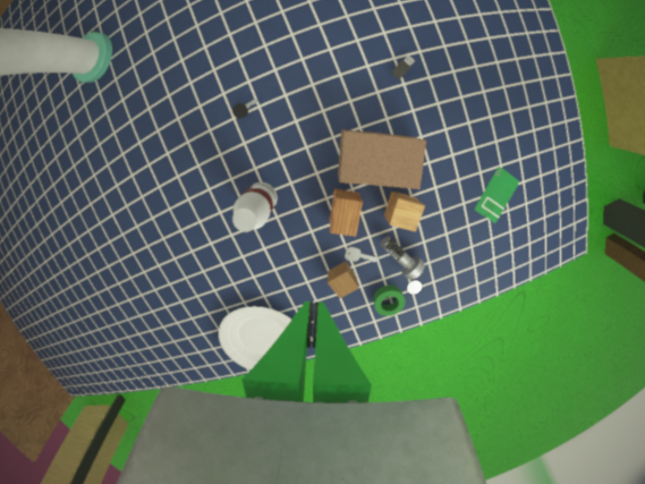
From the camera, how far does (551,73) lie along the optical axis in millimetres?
359

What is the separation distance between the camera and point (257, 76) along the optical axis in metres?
0.39

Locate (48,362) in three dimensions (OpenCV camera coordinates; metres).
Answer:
(-0.913, 0.395, 0.661)

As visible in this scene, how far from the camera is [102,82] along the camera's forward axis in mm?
374

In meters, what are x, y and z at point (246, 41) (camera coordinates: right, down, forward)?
(-0.111, -0.289, 0.364)

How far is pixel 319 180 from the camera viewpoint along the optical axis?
1.466 feet

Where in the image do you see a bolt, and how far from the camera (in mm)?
(408,263), 468 mm

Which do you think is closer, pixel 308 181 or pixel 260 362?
pixel 260 362

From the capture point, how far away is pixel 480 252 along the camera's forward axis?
1.609ft

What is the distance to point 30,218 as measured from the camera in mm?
468

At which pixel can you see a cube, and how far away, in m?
(342, 280), 0.471 m

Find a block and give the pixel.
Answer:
(345,212)

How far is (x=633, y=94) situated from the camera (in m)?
0.86

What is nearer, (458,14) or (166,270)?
(458,14)

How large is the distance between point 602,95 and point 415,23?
5.837ft

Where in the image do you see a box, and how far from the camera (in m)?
[381, 159], 0.373 m

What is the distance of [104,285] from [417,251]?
0.63 m

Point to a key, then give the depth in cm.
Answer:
(357, 254), 49.0 cm

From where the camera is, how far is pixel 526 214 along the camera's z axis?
46.1cm

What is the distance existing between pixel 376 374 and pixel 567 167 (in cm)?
175.5

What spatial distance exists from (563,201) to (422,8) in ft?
1.40

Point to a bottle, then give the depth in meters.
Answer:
(254, 206), 0.369 meters

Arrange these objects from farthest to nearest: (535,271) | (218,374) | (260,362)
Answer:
(218,374)
(535,271)
(260,362)
